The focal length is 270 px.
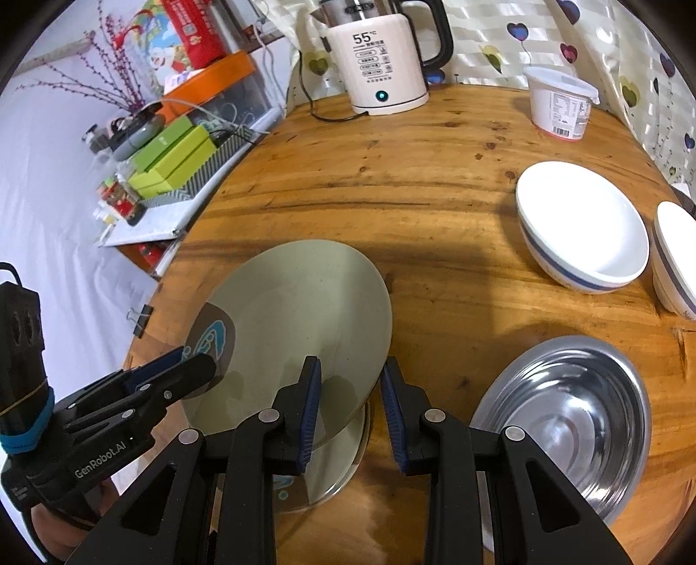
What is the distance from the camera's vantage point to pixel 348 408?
0.111 m

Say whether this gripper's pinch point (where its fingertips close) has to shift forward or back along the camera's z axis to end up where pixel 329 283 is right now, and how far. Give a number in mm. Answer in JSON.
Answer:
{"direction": "forward", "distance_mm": 27}

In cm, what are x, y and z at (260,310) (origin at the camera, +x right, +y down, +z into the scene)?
(-5.7, 1.0, 16.9)

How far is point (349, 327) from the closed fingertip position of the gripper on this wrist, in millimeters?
21

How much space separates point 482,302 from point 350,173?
218 millimetres

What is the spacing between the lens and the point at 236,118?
53.0 cm

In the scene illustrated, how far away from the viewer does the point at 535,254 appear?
0.456 ft

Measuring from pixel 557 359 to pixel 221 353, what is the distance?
206 millimetres

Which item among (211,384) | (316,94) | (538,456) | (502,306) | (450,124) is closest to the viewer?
(538,456)

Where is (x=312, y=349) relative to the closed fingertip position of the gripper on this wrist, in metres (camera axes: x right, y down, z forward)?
(-0.020, -0.007, 0.012)

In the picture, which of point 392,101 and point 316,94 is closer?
point 392,101

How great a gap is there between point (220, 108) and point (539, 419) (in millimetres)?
780

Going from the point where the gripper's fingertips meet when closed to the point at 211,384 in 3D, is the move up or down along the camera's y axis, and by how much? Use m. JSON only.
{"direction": "down", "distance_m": 0.021}

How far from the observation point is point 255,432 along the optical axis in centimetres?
6.8

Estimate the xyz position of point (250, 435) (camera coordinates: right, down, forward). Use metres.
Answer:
(-0.028, 0.041, 0.066)

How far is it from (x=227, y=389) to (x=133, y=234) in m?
0.652

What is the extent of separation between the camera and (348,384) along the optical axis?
0.119 m

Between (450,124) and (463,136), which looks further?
(450,124)

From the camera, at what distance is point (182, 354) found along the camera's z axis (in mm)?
163

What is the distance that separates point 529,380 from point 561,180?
14.9 cm

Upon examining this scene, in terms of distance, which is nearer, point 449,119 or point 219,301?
point 219,301

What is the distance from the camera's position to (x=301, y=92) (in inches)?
19.81

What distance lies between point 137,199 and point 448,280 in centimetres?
77.9

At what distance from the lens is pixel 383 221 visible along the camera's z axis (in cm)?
24.4

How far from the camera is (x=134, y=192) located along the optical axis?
1.724ft

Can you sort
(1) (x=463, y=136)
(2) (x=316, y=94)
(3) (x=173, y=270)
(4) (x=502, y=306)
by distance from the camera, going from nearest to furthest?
(4) (x=502, y=306) < (1) (x=463, y=136) < (3) (x=173, y=270) < (2) (x=316, y=94)

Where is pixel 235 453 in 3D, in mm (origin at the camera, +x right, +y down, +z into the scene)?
(-30, 42, 58)
